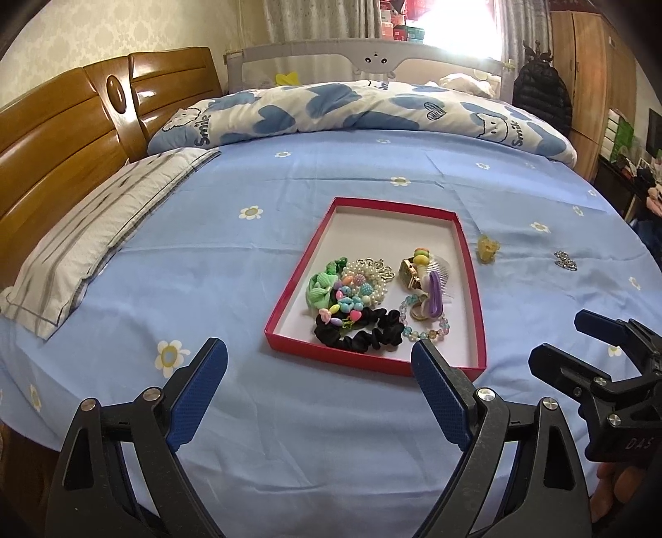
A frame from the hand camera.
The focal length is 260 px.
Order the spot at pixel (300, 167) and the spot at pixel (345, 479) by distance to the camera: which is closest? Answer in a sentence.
The spot at pixel (345, 479) sits closer.

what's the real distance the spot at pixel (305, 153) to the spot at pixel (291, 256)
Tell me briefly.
approx 44.1 cm

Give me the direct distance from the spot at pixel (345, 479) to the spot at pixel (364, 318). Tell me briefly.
Roughly 16.0 cm in a straight line.

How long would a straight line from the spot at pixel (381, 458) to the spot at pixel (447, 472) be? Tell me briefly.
6.1 cm or so.

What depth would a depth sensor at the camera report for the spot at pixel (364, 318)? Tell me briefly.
About 26.0 cm.

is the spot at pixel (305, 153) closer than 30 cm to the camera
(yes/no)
no

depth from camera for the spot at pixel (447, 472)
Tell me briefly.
Around 14.2 cm.

